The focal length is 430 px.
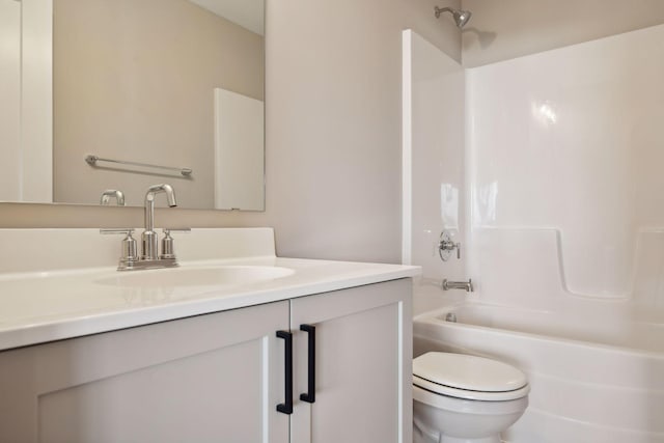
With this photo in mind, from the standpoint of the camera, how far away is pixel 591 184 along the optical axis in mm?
2309

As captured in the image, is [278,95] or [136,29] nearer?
[136,29]

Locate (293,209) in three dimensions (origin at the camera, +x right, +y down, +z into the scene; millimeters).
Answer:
(-142, -45, 1583)

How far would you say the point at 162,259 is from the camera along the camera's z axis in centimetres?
112

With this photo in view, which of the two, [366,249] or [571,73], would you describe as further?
[571,73]

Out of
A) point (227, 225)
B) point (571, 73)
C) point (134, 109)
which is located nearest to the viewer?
point (134, 109)

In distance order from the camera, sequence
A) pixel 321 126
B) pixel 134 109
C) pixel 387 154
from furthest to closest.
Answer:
pixel 387 154
pixel 321 126
pixel 134 109

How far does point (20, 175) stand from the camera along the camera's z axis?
0.94m

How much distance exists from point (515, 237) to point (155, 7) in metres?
2.15

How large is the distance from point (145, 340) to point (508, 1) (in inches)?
114

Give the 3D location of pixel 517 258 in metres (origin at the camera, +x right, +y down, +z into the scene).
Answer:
(1.07, 0.22, 2.51)

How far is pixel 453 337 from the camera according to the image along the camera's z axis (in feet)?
6.22

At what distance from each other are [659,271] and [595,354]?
0.84 metres

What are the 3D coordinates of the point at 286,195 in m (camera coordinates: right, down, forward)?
(-0.16, -0.09, 1.57)

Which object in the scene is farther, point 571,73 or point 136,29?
point 571,73

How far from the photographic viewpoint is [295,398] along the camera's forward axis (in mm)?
791

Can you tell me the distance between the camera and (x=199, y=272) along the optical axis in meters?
1.15

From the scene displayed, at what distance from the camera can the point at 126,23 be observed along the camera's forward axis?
1128mm

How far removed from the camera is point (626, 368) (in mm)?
1559

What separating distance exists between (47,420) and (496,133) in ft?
8.53

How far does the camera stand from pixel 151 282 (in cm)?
103

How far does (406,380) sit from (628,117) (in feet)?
6.46

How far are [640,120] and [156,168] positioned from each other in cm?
232
